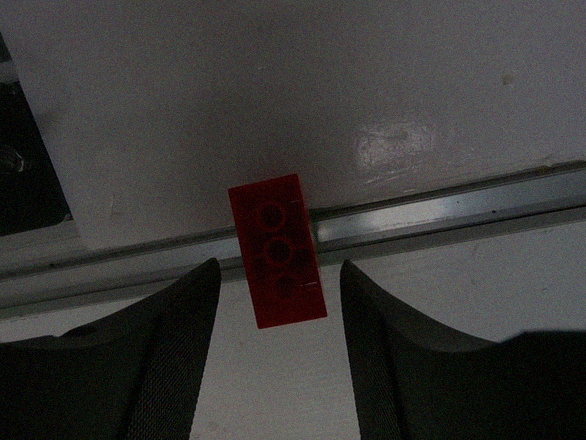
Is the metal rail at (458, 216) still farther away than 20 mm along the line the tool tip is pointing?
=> Yep
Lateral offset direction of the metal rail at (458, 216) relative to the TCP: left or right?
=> Right for the metal rail at (458, 216).
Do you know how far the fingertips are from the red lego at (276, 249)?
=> The gap is 10 mm.
